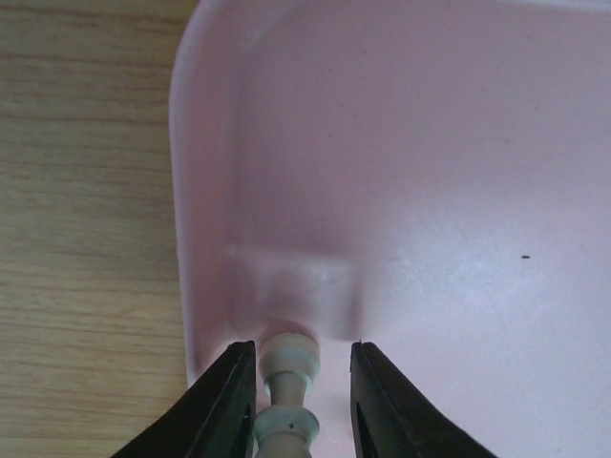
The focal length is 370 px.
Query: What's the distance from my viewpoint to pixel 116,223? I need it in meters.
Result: Around 0.090 meters.
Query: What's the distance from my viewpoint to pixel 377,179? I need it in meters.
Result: Around 0.081 meters.
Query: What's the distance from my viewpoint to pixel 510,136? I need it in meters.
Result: Around 0.075 meters.
